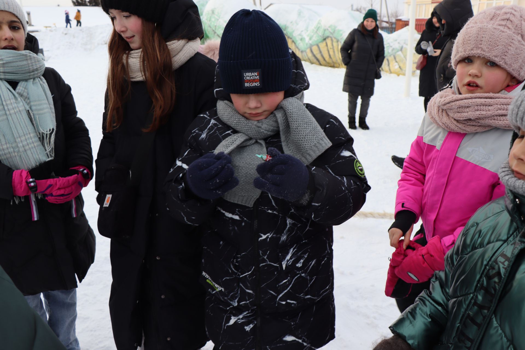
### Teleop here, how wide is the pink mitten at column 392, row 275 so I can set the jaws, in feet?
0.3

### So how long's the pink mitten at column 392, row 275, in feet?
0.6

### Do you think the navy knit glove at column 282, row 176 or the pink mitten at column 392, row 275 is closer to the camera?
navy knit glove

